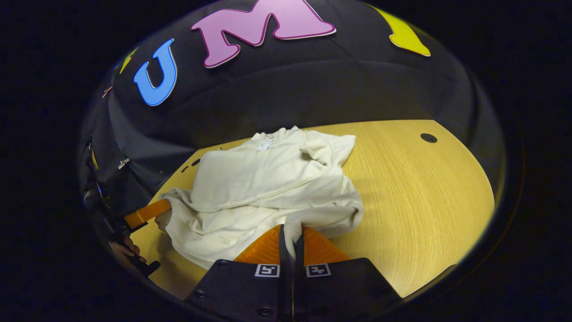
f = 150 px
What's the camera depth reading for the cream garment located at <268, 188>? Use a full sentence. The depth at the cream garment located at <268, 188> is 27.6 cm.
Which has the lower depth value, pixel <361, 159> or pixel <191, 124>? Use a full sentence. Of pixel <361, 159> and pixel <191, 124>, the shallower in depth is pixel <361, 159>.
Distance of pixel <234, 190> from the lens? Use a full sentence. By my estimate, pixel <234, 190> is 29.7 cm from the camera.
Distance between the cream garment located at <268, 188> and pixel <234, 190> please
Use a full sentence. The real-world distance between the cream garment located at <268, 188> and pixel <234, 190> is approximately 8.4 cm.
Along the camera's depth axis, how much farther is pixel <206, 98> than pixel <231, 202>? Use a full sentence. Pixel <206, 98> is more remote from the camera than pixel <231, 202> by 9.7 cm.
What's the 3D distance pixel <191, 124> to pixel <361, 159>? Use a full sentence. Going straight from pixel <191, 124> to pixel <361, 159> covers 61.7 cm.
